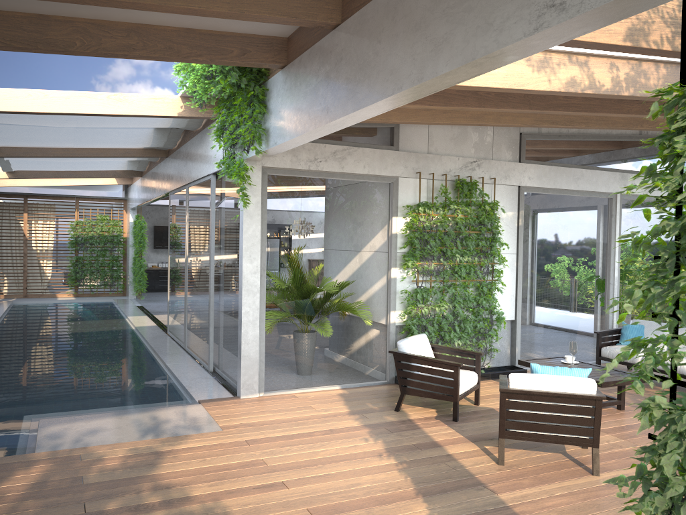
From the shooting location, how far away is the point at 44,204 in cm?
1800

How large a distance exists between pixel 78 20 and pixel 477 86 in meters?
3.38

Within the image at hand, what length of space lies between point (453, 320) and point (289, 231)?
2477 millimetres

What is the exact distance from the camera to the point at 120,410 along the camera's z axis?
257 inches

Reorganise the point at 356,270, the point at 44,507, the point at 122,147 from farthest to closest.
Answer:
the point at 122,147, the point at 356,270, the point at 44,507

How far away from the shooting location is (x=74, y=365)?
8.80 metres

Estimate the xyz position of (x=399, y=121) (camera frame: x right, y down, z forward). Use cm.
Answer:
(66, -159, 698)

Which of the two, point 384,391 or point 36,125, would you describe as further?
point 36,125

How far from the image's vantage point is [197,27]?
5.09m

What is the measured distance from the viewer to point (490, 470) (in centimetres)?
474

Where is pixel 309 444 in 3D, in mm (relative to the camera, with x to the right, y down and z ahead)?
(-300, 1658, 5260)

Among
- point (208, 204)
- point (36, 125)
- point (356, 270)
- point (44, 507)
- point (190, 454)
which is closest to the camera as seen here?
point (44, 507)

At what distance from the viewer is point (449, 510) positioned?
13.2 ft

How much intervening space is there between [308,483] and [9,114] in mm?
6202

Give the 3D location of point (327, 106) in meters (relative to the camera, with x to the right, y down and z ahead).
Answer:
(-0.12, -1.16, 4.59)

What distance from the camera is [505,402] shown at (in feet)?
15.8

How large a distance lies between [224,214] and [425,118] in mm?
2905

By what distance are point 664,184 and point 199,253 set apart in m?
7.62

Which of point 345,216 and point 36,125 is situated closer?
point 345,216

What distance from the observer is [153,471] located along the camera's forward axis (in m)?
4.59

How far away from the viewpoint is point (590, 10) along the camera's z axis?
230 cm

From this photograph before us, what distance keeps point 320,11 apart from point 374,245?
11.9 ft

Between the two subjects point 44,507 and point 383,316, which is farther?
point 383,316
